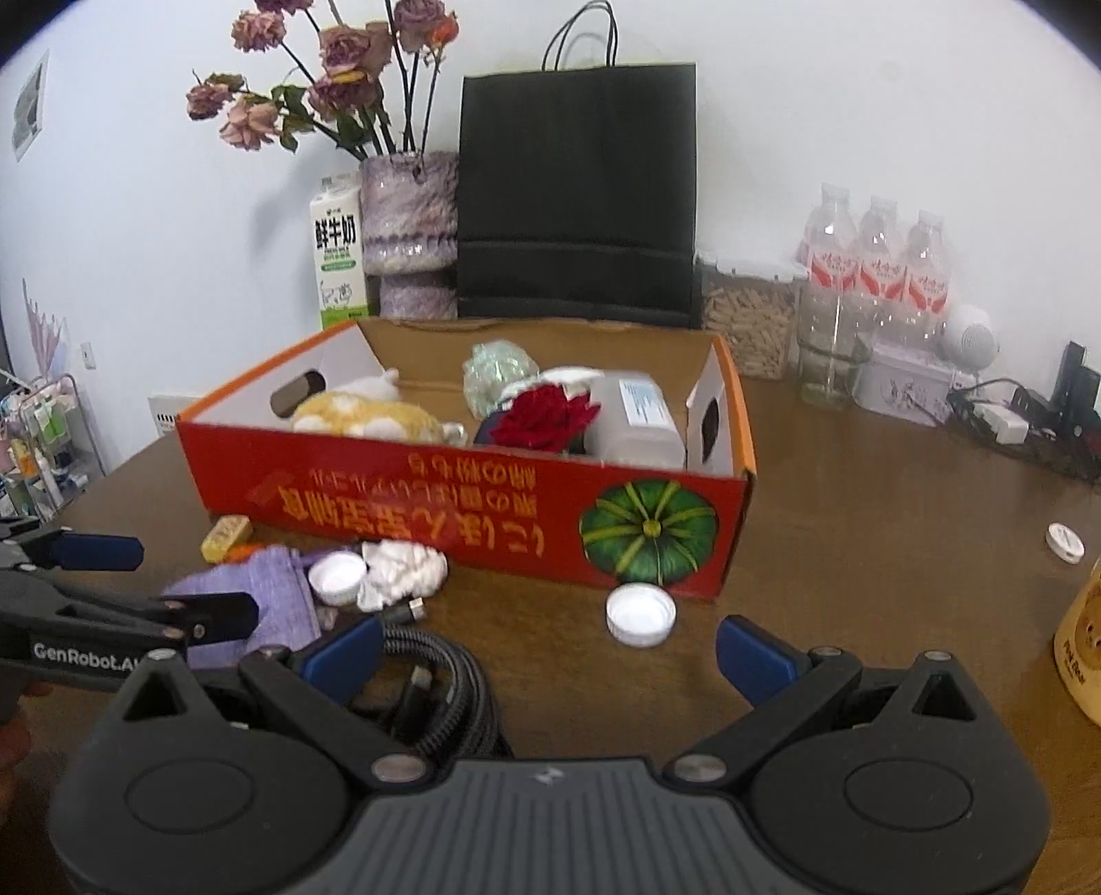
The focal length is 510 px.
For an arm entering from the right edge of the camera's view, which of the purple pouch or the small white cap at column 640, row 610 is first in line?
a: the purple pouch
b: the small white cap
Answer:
b
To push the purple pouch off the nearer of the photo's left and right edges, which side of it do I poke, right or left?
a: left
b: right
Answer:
b
